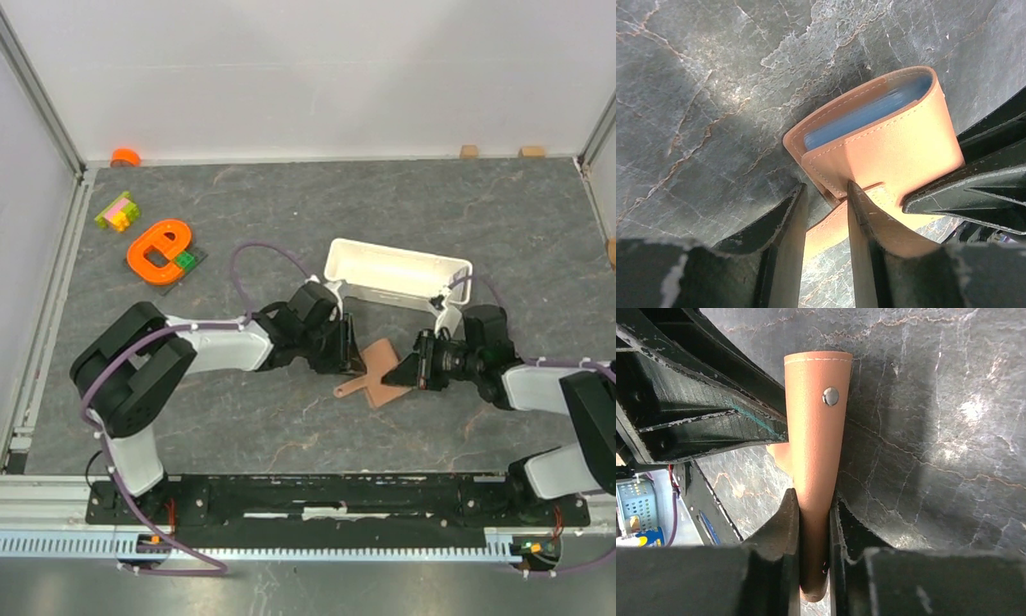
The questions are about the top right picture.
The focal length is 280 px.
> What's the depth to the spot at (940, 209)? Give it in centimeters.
Somewhere near 16.3 cm.
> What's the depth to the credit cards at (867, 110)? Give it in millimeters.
Depth: 128 mm.
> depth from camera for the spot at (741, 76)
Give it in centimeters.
It's 11.3 cm away.
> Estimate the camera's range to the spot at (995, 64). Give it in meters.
I'd say 0.230 m.
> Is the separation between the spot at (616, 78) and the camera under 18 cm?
Yes.
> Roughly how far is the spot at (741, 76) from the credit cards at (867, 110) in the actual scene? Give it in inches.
~2.2 in
